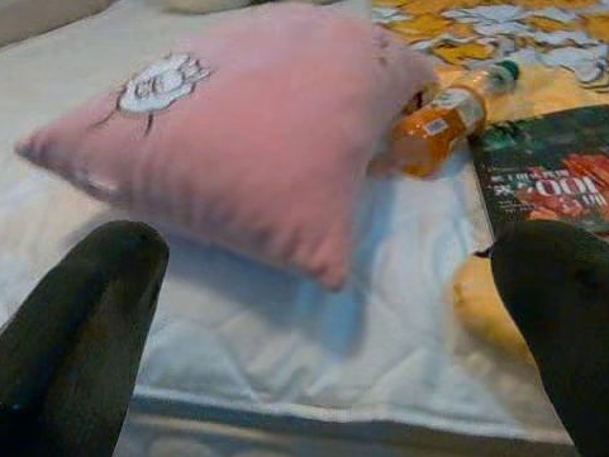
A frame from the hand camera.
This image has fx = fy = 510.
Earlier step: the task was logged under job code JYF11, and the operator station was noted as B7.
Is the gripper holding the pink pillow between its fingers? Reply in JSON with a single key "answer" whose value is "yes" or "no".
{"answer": "no"}
What's the distance from my viewpoint to the surface at (323, 427)? A rough figure will do. Tell me briefly.
I'd estimate 350 mm.
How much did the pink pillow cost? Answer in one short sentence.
I can't tell the pillow's price from the photo.
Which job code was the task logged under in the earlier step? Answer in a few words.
JYF11
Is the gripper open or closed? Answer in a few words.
It is open.
What's the depth to the orange bottle at (436, 128)? A rough figure will do. Tell me briefly.
It's roughly 468 mm from the lens.
